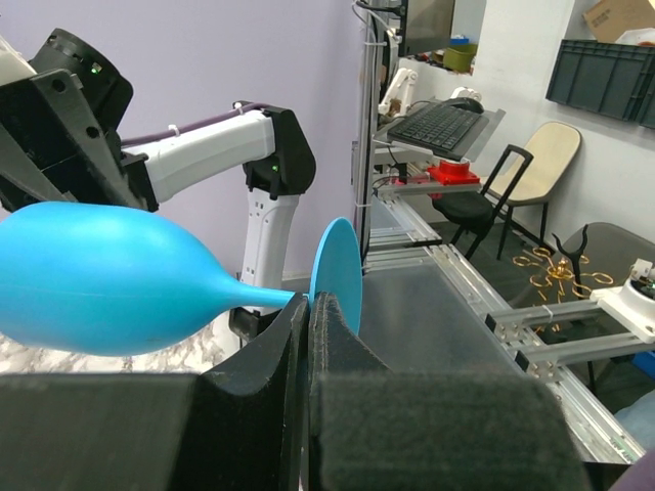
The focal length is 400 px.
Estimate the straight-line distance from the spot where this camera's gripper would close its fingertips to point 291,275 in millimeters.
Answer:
838

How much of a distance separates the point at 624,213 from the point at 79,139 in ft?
8.82

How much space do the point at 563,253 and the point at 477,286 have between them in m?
0.33

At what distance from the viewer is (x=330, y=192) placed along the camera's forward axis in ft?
2.99

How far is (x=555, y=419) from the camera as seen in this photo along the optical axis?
0.03 m

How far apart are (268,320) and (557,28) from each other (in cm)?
286.4

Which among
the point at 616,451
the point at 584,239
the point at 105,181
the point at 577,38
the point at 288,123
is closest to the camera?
the point at 105,181

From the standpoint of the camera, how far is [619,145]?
221.5 cm

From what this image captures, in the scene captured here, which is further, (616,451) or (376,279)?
(376,279)

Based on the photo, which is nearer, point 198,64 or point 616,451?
point 616,451

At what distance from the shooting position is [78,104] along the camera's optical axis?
10.04 inches

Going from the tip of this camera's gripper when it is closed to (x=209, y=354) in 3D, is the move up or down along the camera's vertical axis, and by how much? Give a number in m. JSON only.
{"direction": "down", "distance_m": 0.177}

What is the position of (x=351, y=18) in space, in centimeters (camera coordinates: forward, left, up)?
(73.6, -3.7, 42.9)

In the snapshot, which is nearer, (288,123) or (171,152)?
(171,152)

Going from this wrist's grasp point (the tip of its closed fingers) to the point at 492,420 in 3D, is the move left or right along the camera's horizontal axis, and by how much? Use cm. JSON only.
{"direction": "right", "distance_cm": 2.0}

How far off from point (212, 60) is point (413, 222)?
2.523 ft

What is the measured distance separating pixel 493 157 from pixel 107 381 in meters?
3.59

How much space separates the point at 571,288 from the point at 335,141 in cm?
81.9

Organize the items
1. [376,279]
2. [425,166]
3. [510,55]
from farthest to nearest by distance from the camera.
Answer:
[510,55], [425,166], [376,279]

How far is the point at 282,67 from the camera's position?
75.2cm

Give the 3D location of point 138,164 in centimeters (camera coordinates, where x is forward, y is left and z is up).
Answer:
(38.6, 18.7, 8.4)

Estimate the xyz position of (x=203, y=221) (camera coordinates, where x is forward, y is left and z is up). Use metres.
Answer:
(0.882, 0.282, 0.065)

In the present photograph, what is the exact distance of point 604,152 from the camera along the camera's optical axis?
231.8 centimetres

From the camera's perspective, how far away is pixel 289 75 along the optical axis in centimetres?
76.2

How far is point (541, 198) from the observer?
2586 mm

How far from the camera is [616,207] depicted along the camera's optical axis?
7.469 feet

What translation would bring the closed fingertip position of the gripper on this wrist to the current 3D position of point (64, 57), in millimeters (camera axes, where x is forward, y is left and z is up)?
(167, 205, 172)
